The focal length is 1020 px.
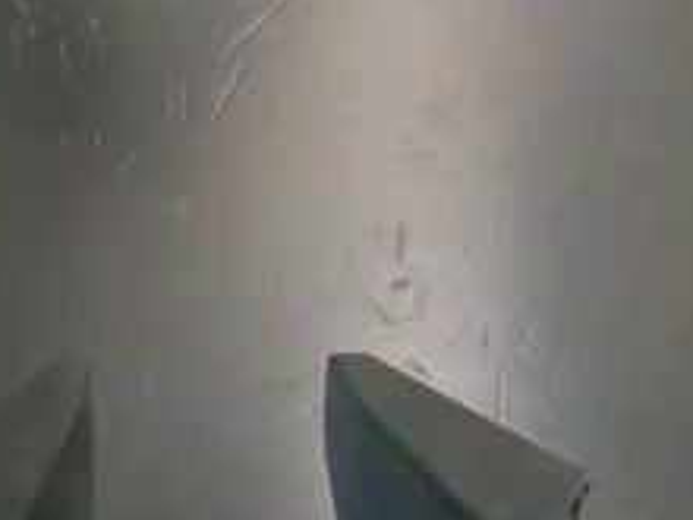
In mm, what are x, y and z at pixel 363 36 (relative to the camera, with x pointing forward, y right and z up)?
(315, 4, 68)

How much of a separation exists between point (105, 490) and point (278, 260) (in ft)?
0.26

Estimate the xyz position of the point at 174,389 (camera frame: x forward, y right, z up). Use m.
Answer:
(0.280, -0.048, -0.036)

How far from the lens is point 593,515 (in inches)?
2.98

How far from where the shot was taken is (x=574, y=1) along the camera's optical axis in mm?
325

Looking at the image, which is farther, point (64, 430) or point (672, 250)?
point (672, 250)

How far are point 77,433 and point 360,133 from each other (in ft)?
0.75

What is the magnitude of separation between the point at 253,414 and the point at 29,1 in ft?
0.48

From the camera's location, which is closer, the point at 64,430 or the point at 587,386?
the point at 64,430

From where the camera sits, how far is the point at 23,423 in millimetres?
84

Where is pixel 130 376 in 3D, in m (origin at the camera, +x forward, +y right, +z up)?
(0.280, -0.060, -0.032)

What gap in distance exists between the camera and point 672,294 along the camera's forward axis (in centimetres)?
30.2

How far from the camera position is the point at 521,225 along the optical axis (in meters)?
0.30

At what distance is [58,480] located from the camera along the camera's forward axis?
77mm

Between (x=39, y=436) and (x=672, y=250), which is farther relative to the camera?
(x=672, y=250)

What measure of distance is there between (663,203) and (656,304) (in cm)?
2.9

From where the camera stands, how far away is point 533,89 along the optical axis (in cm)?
31.6

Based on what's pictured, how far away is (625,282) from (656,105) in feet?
0.18

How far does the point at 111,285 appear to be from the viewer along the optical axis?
11.26 inches

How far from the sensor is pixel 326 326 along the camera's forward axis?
289 mm

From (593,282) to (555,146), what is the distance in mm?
41
